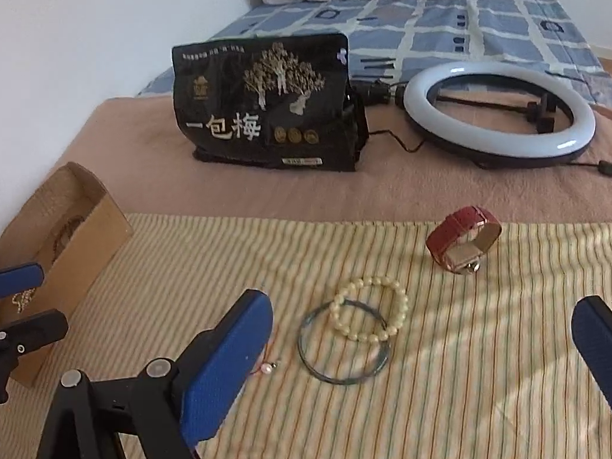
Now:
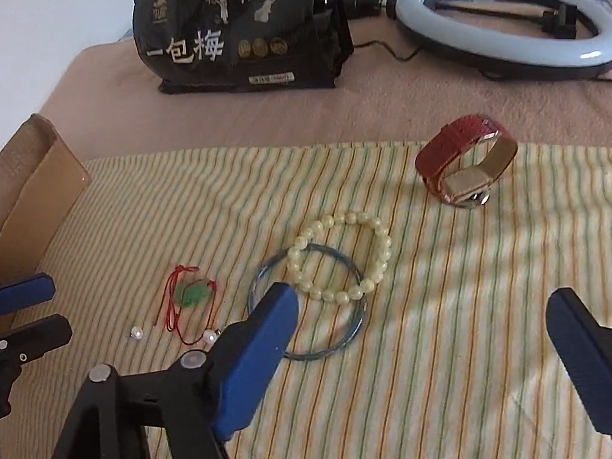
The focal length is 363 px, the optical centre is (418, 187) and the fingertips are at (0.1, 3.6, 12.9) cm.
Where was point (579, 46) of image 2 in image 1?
[556, 137]
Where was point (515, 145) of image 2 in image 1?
[499, 227]
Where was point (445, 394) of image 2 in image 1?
[449, 406]
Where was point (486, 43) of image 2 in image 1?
[478, 139]
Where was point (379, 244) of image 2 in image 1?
[399, 300]
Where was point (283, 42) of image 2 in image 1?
[315, 133]
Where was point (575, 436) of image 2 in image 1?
[546, 436]
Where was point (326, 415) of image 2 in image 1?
[362, 423]
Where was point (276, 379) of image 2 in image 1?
[322, 398]
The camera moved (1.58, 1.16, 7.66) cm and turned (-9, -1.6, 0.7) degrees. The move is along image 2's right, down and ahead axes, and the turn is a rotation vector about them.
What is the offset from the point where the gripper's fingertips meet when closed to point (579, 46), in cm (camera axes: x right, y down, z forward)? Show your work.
Match in image 1: (556, 137)
Lens distortion: too large to triangulate
Depth ≈ 27.8 cm
Right of the camera ≈ 14.2 cm
Down from the camera ≈ -12.4 cm
Offset = (right, down, depth) - fingertips = (14.2, -12.4, 27.8) - (0.1, 3.6, 12.9) = (14.1, -16.0, 14.9) cm
Between the fingers? no
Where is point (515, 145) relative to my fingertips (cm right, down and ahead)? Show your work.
Match in image 1: (499, 227)
Lens distortion: too large to triangulate
Depth ≈ 21.4 cm
Right of the camera ≈ 5.9 cm
Down from the camera ≈ -2.5 cm
Offset = (right, down, depth) - fingertips = (5.9, -2.5, 21.4) - (0.1, 3.6, 12.9) = (5.8, -6.1, 8.5) cm
Between the fingers? no
